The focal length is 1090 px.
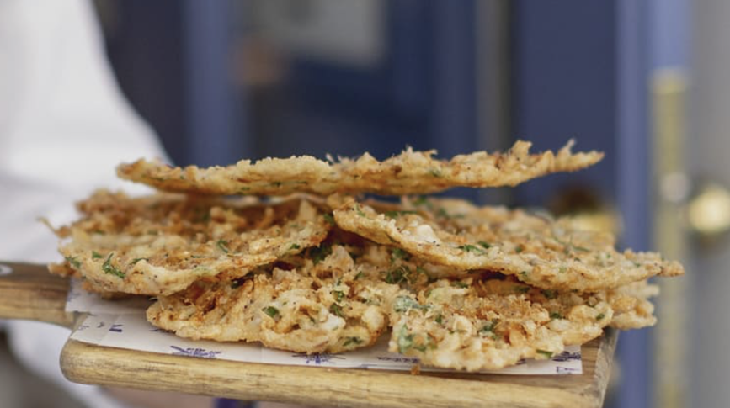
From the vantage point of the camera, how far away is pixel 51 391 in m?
2.52

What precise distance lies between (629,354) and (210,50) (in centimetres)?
114

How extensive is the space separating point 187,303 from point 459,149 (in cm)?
121

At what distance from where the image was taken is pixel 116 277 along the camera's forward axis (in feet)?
2.52

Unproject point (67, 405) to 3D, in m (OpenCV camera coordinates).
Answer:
(-0.70, 0.47, 2.54)

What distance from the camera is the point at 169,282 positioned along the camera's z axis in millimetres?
753

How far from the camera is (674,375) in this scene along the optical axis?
5.64ft

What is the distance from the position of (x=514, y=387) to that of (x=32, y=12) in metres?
0.94

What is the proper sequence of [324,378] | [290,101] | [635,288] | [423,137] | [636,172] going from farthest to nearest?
[290,101] → [423,137] → [636,172] → [635,288] → [324,378]

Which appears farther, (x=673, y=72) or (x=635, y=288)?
(x=673, y=72)

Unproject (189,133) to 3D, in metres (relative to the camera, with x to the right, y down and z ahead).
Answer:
(-0.38, -0.15, 2.36)

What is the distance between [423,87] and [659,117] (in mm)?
632

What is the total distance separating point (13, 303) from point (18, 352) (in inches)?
21.8

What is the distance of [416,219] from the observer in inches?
32.7

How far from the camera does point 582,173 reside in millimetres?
1630

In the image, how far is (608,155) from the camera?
1.61 meters

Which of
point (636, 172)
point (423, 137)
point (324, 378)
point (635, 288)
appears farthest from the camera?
point (423, 137)

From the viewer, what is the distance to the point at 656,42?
5.24 ft

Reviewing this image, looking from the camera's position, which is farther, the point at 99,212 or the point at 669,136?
the point at 669,136

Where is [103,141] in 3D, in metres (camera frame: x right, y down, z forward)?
(-0.35, -0.08, 1.45)

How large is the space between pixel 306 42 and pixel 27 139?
1462mm

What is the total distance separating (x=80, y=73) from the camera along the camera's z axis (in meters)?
1.46

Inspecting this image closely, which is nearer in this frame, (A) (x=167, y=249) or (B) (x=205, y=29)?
(A) (x=167, y=249)
